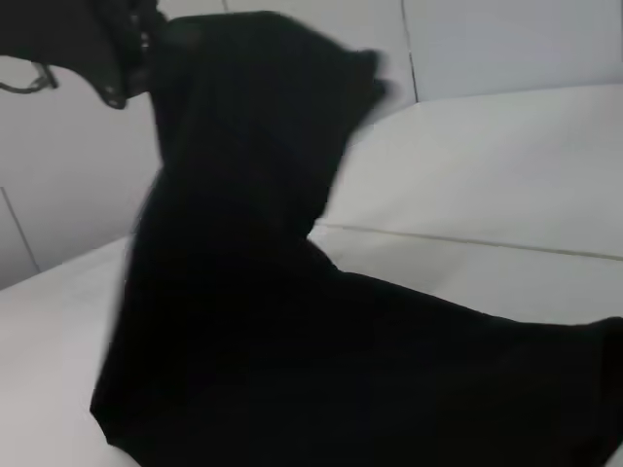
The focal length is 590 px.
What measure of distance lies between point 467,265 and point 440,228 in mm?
96

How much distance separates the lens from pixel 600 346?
0.323m

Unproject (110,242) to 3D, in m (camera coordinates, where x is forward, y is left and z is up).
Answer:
(0.877, 0.307, -0.012)

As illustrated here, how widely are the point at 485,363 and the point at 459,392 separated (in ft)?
0.104

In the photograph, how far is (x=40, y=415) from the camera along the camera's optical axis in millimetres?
424

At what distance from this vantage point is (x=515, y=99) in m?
1.053

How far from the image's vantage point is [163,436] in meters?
0.361

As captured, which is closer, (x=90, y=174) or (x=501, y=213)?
(x=501, y=213)

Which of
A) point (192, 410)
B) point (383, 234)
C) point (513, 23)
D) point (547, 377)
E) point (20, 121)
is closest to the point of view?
point (547, 377)

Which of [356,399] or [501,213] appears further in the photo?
[501,213]

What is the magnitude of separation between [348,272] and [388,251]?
0.177 feet

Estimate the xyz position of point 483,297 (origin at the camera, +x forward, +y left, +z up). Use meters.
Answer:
(0.428, -0.120, -0.045)

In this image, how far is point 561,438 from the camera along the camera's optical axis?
0.907 feet

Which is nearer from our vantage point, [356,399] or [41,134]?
[356,399]

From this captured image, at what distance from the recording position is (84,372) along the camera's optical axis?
473 millimetres

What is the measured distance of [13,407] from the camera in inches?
17.59

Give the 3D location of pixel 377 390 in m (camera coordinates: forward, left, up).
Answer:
(0.347, -0.035, -0.092)

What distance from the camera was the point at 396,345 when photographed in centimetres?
38.7

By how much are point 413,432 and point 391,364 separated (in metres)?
0.070

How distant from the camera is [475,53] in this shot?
1.122m

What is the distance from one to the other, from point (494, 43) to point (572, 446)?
3.124 ft

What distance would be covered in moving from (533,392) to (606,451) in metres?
0.047

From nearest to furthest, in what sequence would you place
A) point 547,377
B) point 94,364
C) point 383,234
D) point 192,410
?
point 547,377, point 192,410, point 94,364, point 383,234
